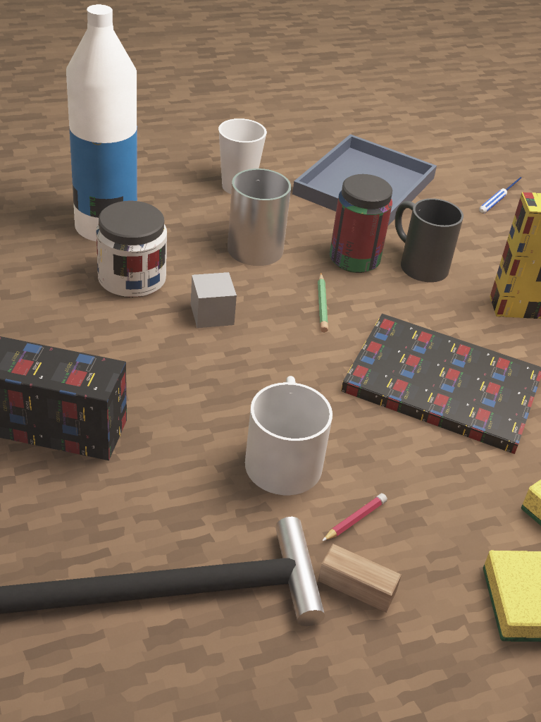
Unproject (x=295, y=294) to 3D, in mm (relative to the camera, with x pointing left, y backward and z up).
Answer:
(-34, -1281, 89)

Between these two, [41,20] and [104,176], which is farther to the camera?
[41,20]

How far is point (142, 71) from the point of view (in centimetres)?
173.3

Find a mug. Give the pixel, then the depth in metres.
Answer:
[429, 238], 1.283 metres

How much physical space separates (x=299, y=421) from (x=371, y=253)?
34.4 centimetres

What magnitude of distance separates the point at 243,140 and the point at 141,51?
469 mm

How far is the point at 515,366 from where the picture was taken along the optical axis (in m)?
1.185

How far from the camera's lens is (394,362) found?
1.170 m

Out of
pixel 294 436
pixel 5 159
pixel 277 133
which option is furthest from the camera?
pixel 277 133

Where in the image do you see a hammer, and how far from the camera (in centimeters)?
(184,582), 89.9 centimeters

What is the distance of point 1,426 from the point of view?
1029mm

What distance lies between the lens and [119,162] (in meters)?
1.255

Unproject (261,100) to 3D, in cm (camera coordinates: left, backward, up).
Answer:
(1.6, -169.0, 46.1)

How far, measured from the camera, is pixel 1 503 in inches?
38.46

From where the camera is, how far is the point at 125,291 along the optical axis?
1231mm

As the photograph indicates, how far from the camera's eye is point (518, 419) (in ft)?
3.654

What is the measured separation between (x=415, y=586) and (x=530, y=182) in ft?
2.787

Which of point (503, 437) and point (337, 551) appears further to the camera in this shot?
point (503, 437)

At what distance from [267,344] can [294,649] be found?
1.408 ft
